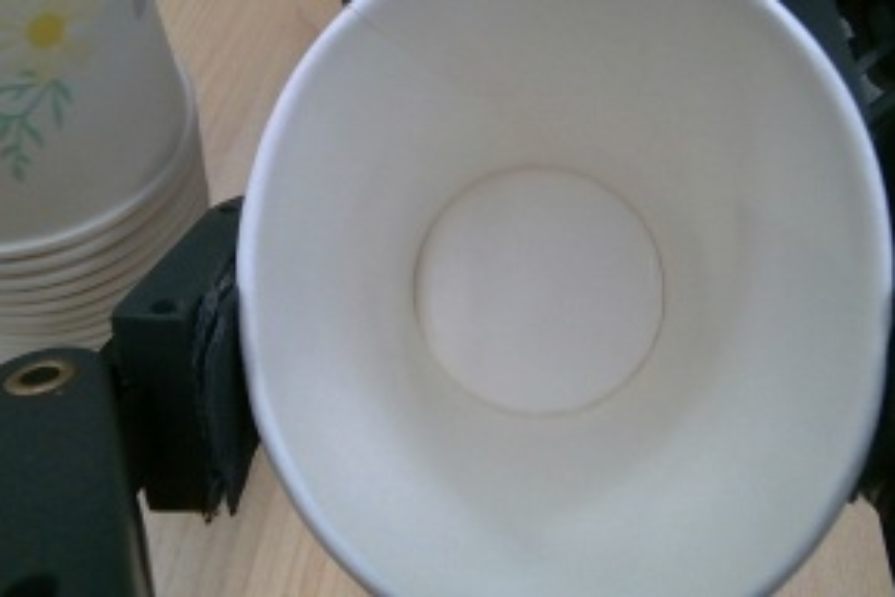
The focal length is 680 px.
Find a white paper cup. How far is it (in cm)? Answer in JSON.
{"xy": [567, 231], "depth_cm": 11.1}
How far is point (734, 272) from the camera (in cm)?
8.9
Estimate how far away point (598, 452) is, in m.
0.091
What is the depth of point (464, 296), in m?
0.112
